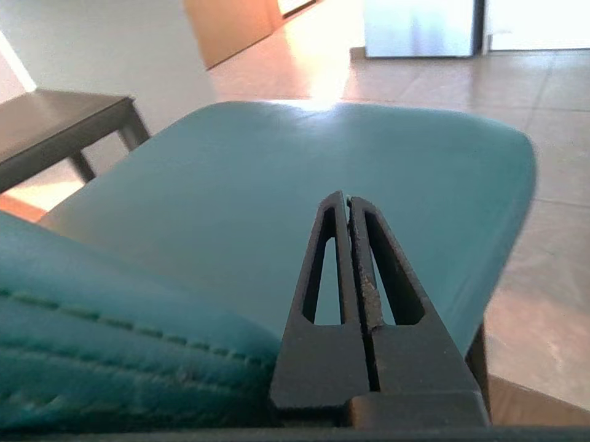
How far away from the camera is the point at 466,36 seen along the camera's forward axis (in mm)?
1997

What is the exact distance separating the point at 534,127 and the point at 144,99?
1337 mm

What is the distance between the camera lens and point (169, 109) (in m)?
1.327

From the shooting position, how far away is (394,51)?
7.340 ft

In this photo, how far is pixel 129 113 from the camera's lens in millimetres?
714

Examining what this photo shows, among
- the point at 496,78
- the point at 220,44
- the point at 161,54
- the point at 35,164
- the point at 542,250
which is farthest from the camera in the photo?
the point at 220,44

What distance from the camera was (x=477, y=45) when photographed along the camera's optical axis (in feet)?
6.673

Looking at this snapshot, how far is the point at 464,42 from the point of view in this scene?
2015mm

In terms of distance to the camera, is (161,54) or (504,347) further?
(161,54)

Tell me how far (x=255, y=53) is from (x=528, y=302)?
2503mm

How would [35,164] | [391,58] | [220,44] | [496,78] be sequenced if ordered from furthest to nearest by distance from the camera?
[220,44]
[391,58]
[496,78]
[35,164]

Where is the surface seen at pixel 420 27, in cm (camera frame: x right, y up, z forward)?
(68.4, 105.7, 210.0)

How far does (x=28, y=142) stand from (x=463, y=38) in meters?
2.066

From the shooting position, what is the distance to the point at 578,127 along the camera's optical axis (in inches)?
50.87

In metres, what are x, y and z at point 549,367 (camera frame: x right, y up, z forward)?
(0.500, -0.288, 0.734)

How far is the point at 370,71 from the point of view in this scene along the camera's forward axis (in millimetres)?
2099

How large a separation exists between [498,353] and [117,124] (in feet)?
2.814

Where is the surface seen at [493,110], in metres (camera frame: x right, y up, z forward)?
(0.790, 0.442, 1.515)

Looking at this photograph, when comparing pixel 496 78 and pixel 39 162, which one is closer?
pixel 39 162

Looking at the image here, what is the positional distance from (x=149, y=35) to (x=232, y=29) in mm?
1794

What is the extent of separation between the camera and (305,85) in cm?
215.3

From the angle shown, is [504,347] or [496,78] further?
[496,78]

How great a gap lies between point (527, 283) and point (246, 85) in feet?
6.263
